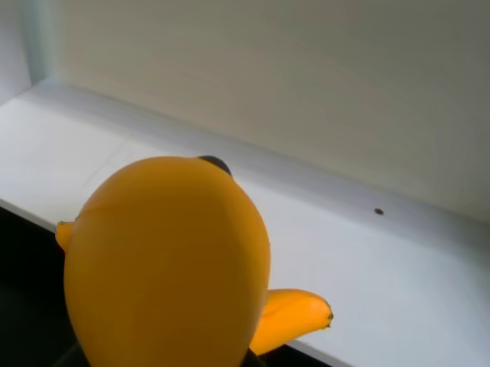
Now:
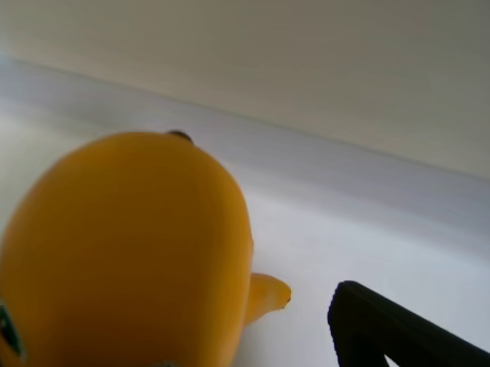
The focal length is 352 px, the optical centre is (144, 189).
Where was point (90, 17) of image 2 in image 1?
[125, 58]
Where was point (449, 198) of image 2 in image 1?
[332, 184]
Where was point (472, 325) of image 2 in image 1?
[330, 242]
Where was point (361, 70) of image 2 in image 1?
[279, 102]
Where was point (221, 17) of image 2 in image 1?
[202, 64]
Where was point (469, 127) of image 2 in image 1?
[340, 141]
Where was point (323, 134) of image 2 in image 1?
[262, 145]
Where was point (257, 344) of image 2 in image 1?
hidden
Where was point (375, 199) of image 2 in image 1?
[288, 180]
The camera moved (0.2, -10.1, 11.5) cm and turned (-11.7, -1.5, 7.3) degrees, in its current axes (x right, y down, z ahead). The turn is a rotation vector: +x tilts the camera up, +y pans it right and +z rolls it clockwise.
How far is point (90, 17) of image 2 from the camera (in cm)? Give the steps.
In image 1: (125, 58)
Lens distortion: small
Without the rotation = (125, 58) rotated by (11.7, 1.5, -7.3) degrees = (110, -28)
Disparity in y = -28 − 17 = -45 px
Pixels from centre = -28 − 189 = -217 px
Depth = (focal length × move down − pixels from centre × move ahead) / disparity = (352 × (-10.1) − (-217) × 11.5) / (-45) = (-3555.2 − (-2495.5)) / (-45) = -1059.7 / (-45) = 23.5 cm
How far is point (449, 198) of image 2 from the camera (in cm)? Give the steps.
In image 1: (332, 184)
Lens distortion: small
Without the rotation = (332, 184) rotated by (11.7, 1.5, -7.3) degrees = (343, 84)
Disparity in y = 84 − 198 = -114 px
Pixels from centre = 84 − 189 = -105 px
Depth = (focal length × move down − pixels from centre × move ahead) / disparity = (352 × (-10.1) − (-105) × 11.5) / (-114) = (-3555.2 − (-1207.5)) / (-114) = -2347.7 / (-114) = 20.6 cm
